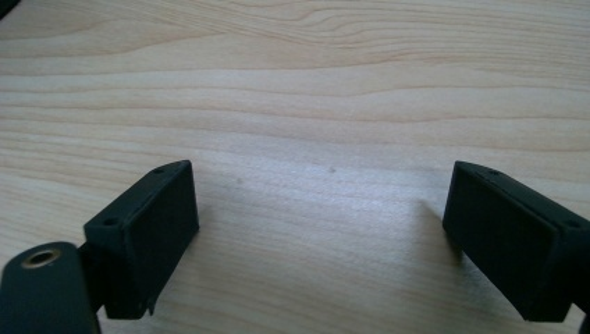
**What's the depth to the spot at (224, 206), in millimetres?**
104 millimetres

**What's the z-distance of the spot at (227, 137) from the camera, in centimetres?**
11.6 centimetres

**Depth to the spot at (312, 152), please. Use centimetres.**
11.3 centimetres

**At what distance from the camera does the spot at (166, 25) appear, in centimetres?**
14.5 centimetres

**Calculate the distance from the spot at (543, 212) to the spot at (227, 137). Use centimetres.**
9.6 centimetres

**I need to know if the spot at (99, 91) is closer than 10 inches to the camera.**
yes

